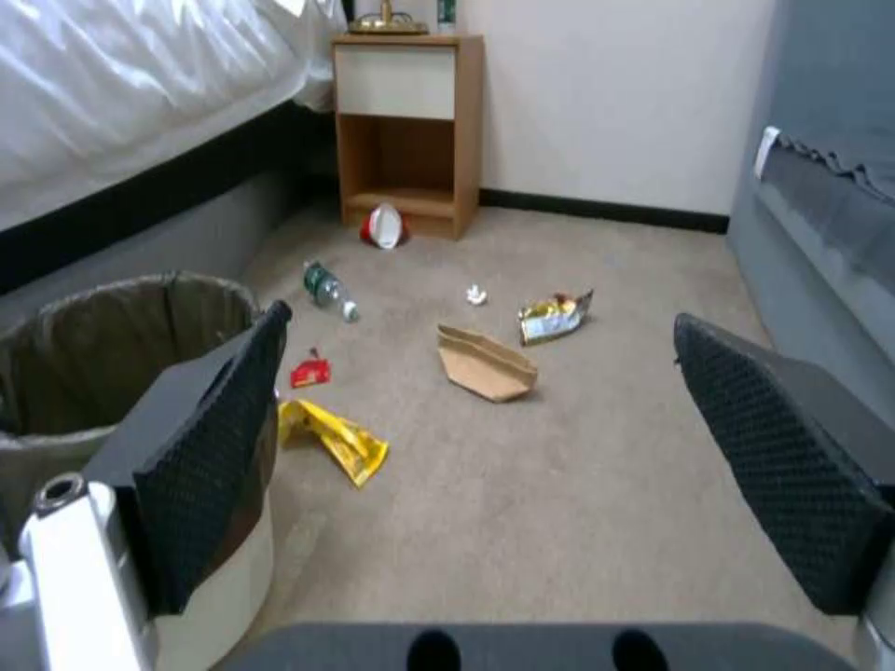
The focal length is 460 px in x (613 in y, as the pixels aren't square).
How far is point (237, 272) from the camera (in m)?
1.164
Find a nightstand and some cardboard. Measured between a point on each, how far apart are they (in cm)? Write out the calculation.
Nightstand: pixel (408, 91), depth ≈ 122.4 cm
Cardboard: pixel (480, 364), depth ≈ 84.5 cm
Offset in the image plane ≈ 56.0 cm
Depth offset = 122.4 − 84.5 = 37.9 cm
Total distance = √(offset in the image plane² + depth offset²) = √(56.0² + 37.9²) = 67.6 cm
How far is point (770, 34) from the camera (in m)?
1.196
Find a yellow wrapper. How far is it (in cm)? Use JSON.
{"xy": [359, 453], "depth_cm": 67.5}
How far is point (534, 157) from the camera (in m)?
1.505
